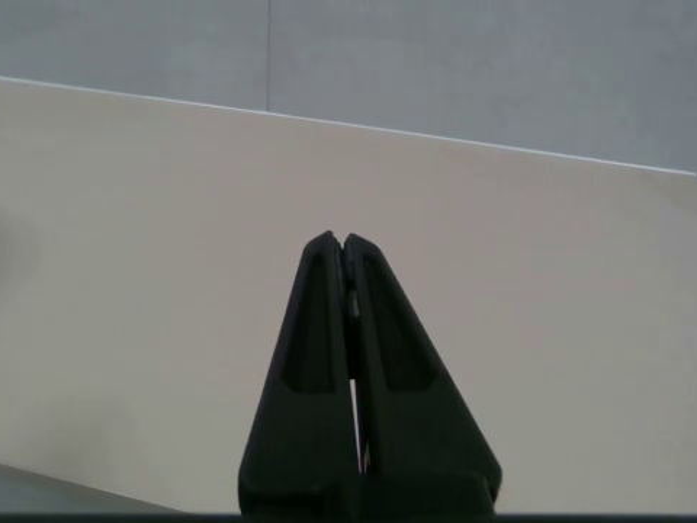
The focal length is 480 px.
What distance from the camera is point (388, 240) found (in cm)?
47.6

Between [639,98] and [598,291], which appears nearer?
[598,291]

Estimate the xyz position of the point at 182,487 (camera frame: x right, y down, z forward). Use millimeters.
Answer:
(-103, 140, 285)

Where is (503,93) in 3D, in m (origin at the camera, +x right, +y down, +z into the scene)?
(0.219, -0.240, 0.697)

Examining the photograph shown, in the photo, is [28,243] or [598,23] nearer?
[28,243]

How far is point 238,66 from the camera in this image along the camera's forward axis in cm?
71.4

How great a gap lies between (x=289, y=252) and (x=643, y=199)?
427mm

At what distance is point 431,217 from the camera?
0.513 meters

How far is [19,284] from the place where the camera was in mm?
385

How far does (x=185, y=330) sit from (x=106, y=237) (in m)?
0.144

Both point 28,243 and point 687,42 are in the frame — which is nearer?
point 28,243

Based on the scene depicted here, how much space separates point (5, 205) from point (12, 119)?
197 mm

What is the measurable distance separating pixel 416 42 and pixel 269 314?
0.471 meters

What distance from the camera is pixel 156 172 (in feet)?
1.719

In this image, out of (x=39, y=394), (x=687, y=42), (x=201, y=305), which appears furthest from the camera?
(x=687, y=42)

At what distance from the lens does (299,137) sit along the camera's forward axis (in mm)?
609

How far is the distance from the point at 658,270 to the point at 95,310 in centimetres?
52.5

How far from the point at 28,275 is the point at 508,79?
0.641 metres

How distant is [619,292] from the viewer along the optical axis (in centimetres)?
45.9

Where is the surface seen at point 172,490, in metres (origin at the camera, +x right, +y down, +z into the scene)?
(-0.109, 0.141, 0.283)

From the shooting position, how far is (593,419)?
357mm

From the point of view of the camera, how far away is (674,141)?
713 millimetres

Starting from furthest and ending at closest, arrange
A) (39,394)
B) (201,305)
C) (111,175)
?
1. (111,175)
2. (201,305)
3. (39,394)
